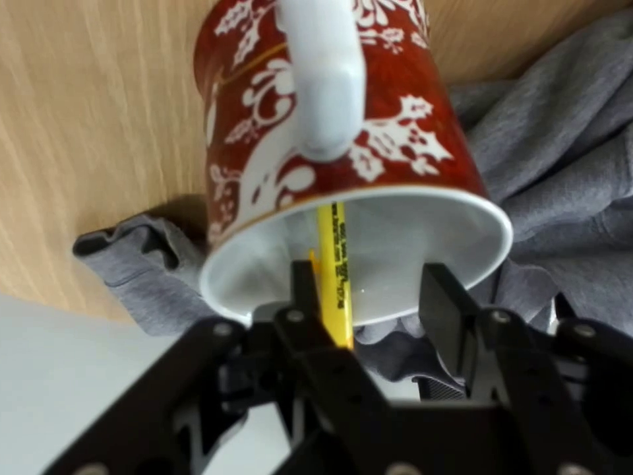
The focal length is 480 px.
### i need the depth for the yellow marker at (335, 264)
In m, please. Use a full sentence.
Looking through the camera, the yellow marker at (335, 264) is about 0.154 metres away.

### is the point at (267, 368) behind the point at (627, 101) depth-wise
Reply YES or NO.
NO

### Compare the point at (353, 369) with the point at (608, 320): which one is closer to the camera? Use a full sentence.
Of the point at (353, 369) and the point at (608, 320), the lower depth value goes to the point at (353, 369).

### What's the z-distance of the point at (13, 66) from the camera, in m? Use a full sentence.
The picture puts the point at (13, 66) at a depth of 0.162 metres.

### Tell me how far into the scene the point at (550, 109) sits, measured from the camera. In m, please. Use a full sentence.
From the look of it, the point at (550, 109) is 0.186 metres from the camera.

